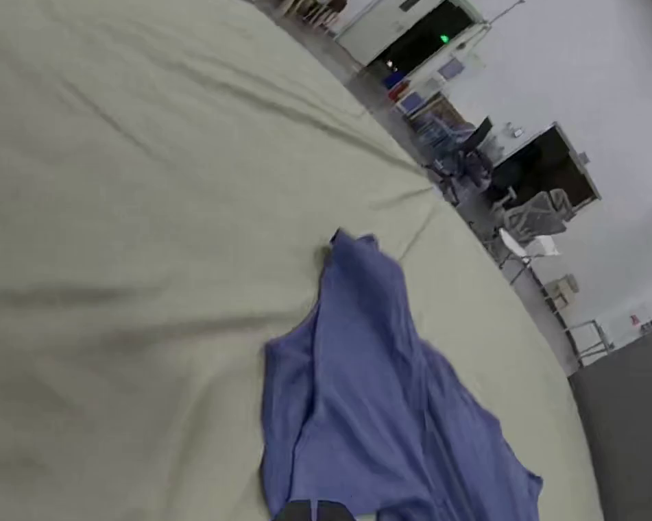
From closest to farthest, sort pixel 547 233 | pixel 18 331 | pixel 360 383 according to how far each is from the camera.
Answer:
pixel 18 331 → pixel 360 383 → pixel 547 233

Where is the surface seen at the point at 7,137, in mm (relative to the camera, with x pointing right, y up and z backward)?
(-253, 114, -241)

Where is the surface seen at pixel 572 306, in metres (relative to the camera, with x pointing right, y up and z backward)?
(5.199, -0.759, -7.156)

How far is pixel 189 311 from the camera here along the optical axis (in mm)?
278

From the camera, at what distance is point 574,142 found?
591.3 centimetres

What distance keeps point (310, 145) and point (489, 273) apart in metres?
0.795

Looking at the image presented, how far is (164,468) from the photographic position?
7.53 inches

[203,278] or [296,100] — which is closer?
[203,278]

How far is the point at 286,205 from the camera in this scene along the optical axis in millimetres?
477

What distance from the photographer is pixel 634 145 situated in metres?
5.532

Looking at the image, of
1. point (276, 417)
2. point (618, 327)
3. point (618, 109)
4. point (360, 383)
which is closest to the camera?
point (276, 417)

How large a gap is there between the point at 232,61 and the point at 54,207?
1.722 feet

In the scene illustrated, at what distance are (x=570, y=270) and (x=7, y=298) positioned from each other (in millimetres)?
8397

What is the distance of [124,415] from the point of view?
19.5cm

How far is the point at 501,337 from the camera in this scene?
0.874 metres

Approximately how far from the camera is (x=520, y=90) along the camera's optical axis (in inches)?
229.46

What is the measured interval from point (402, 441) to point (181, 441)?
226 mm

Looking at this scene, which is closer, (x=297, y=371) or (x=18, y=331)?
(x=18, y=331)

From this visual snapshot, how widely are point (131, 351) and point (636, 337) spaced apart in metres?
8.518

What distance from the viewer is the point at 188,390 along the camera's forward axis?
23.7cm

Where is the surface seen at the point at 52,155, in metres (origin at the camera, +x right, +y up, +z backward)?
(-0.221, 0.097, -0.266)

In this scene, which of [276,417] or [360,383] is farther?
[360,383]

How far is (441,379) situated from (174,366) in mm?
341
